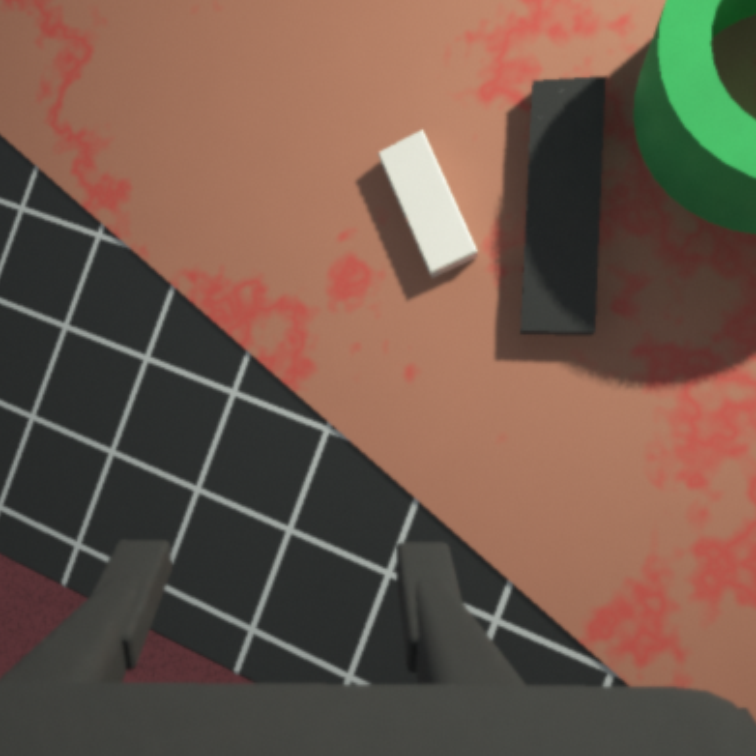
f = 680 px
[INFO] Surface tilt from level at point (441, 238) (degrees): 0 deg
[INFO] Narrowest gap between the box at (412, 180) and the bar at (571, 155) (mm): 19 millimetres
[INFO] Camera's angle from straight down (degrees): 12 deg
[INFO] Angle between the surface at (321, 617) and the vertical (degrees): 90 deg
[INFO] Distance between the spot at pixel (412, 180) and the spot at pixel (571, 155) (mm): 66 millimetres
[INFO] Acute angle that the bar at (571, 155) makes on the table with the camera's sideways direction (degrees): 87 deg
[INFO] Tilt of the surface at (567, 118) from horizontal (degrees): 0 deg
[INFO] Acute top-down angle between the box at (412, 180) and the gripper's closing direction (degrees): 67 deg
